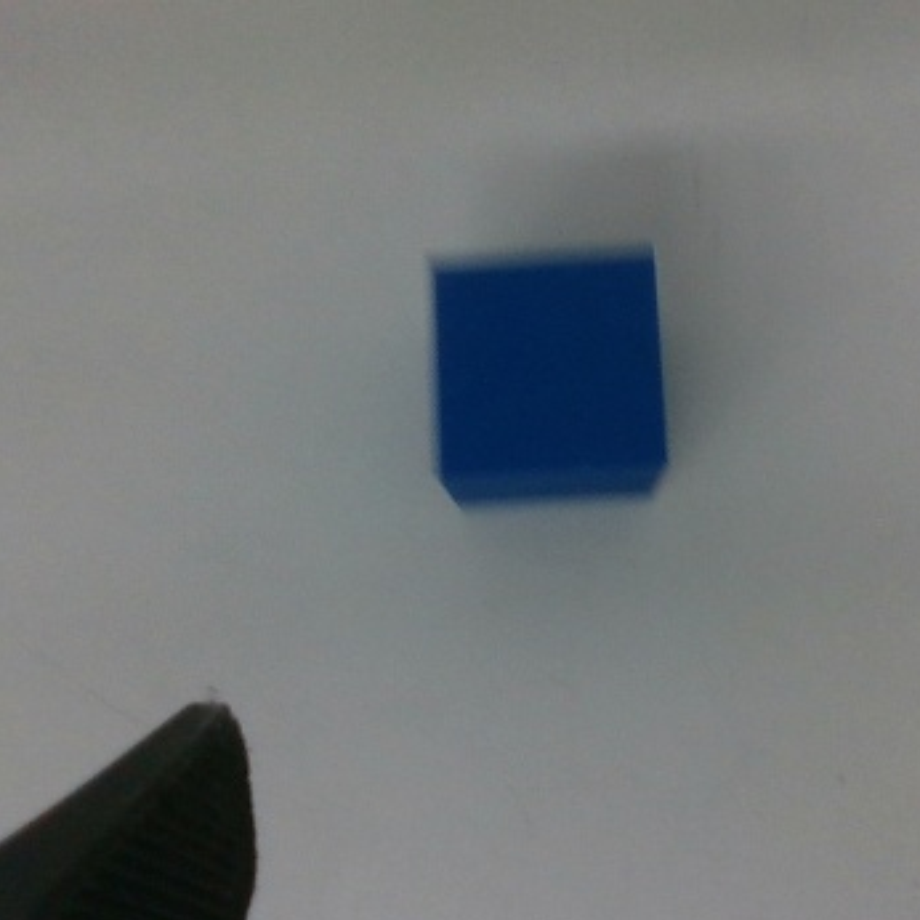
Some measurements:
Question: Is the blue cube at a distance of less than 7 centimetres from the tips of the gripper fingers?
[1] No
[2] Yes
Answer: 1

